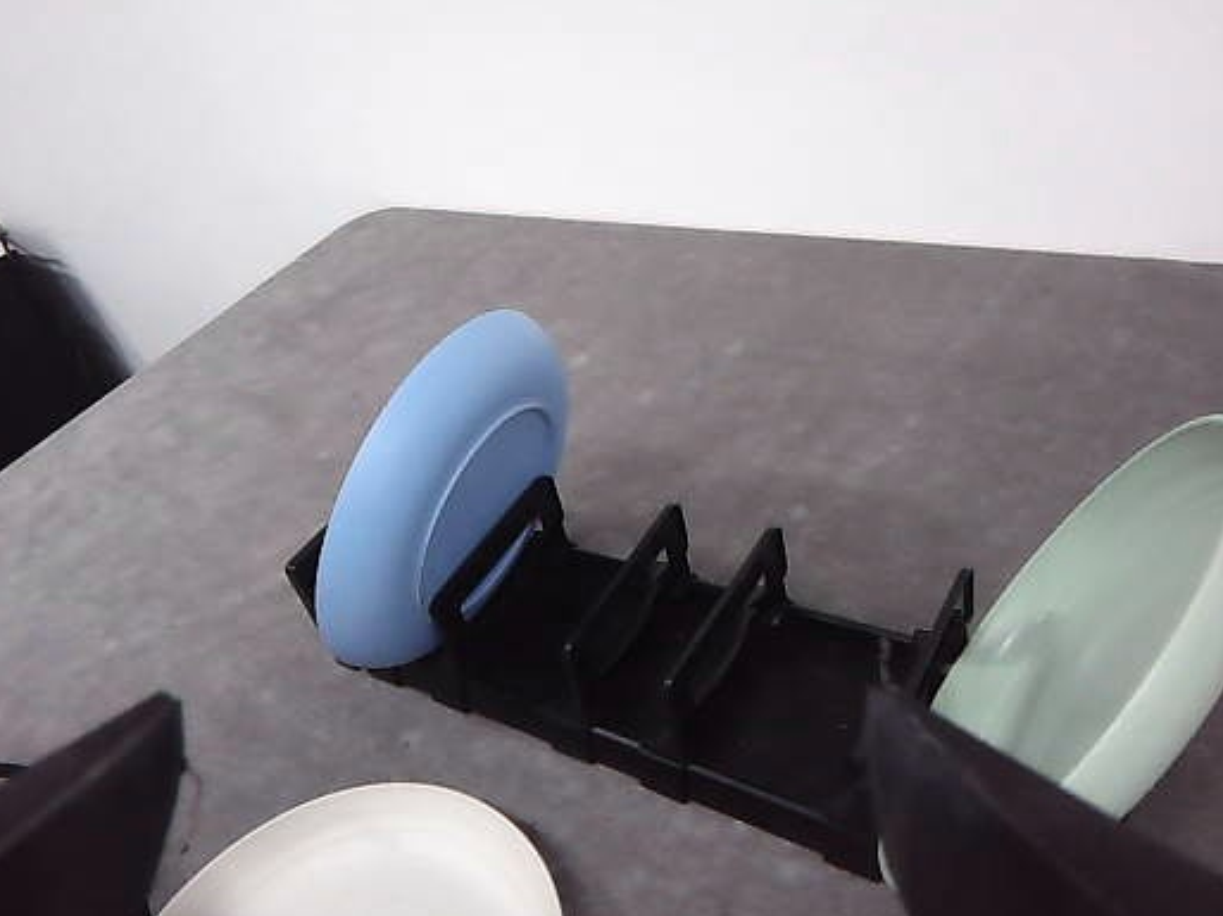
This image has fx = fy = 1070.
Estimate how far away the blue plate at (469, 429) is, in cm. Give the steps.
Physical span: about 18.5 cm
Opposite edges: (328, 647), (544, 331)
Span in pixels = sqrt((544 - 328)^2 + (647 - 331)^2) = 383 px
Depth = focal length * physical span / span in pixels = 1070 * 18.5 / 383 = 51.7 cm
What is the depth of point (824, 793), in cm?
46.4
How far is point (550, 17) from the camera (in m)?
0.873
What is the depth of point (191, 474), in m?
0.833
